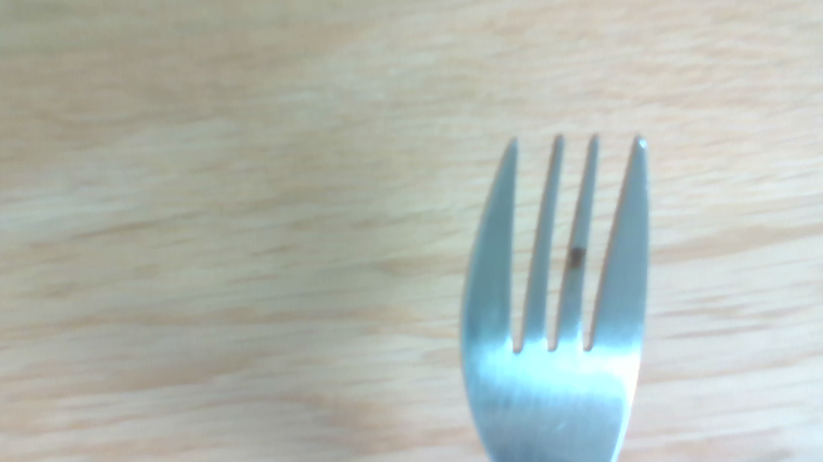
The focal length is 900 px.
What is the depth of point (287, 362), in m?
0.19
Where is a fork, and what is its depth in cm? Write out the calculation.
Pixel: (549, 404)
Edge pixels: (462, 344), (639, 355)
Apparent span = sqrt((639 - 462)^2 + (355 - 344)^2) = 177 px
Physical span ≈ 2.8 cm
Distance from the camera = focal length * physical span / apparent span = 900 * 2.8 / 177 = 14.2 cm
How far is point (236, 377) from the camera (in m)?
0.19
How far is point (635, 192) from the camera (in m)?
0.15
